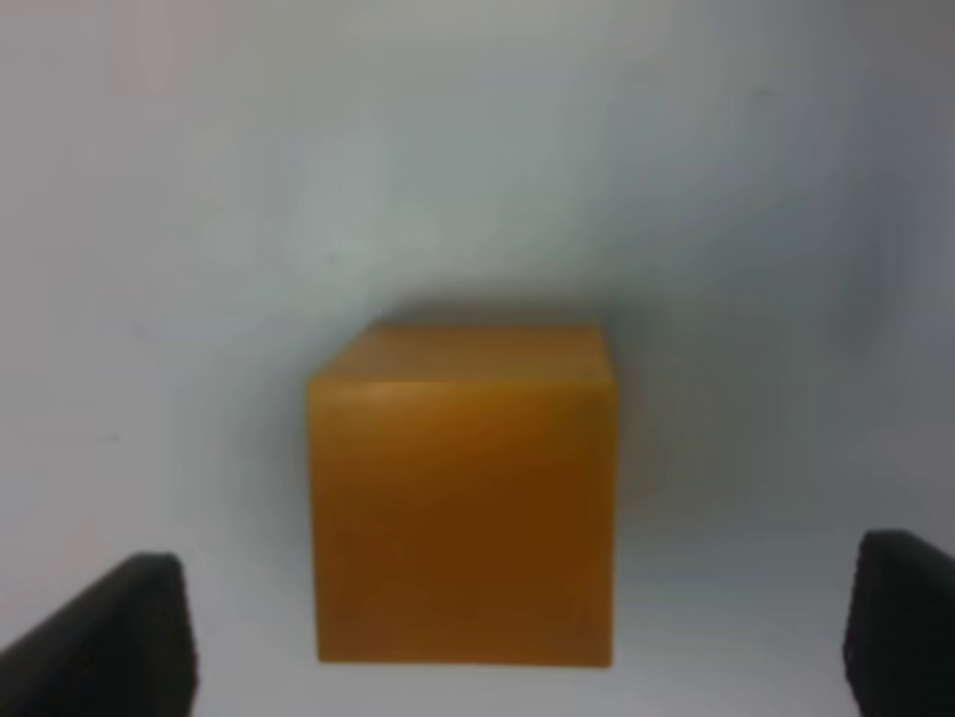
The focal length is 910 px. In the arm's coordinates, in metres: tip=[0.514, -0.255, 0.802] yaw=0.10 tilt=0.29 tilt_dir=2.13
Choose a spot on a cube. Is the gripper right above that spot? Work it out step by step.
Cube: pixel (464, 495)
Going straight down, the gripper lands at: (499, 586)
Error right in the picture ≈ -0.005 m
Error up in the picture ≈ 0.012 m
Picture right, in the arm's axes = (cos(yaw), sin(yaw)) = (cos(0.10), sin(0.10)) = (0.995, 0.100)
Picture up, in the arm's axes = (-sin(yaw), cos(yaw)) = (-0.100, 0.995)
Move = error right * picture right + error up * picture up = -0.005 * (0.995, 0.100) + 0.012 * (-0.100, 0.995) = (-0.006, 0.011) m
Goal = tip + move = (0.514, -0.255) + (-0.006, 0.011) = (0.508, -0.244) m
Distance to move = sqrt((-0.006)^2 + 0.011^2) = 0.013 m
Lined up (within 0.02 m)? 0.013 < 0.02, so yes
